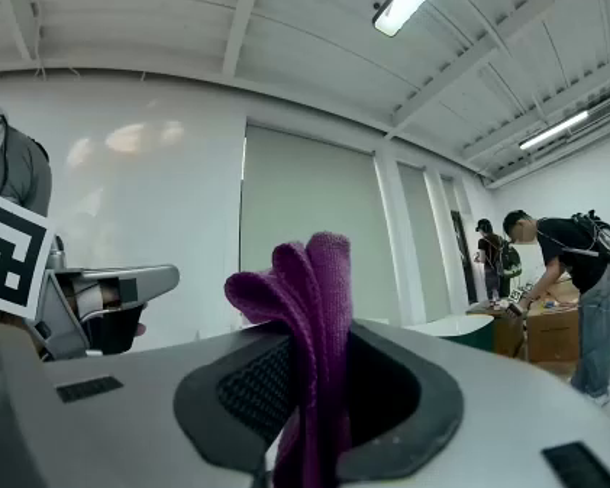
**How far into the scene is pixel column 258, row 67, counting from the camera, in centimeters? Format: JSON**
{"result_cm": 153.0}

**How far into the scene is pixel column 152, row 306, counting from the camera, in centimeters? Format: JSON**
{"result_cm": 118.8}

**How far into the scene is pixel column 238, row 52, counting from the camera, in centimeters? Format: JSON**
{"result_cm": 125.6}

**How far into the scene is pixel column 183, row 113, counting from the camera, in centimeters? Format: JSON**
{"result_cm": 144.8}

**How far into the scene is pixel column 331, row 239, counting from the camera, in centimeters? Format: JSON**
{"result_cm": 10.1}

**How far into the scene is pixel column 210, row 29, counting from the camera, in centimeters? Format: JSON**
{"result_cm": 112.5}

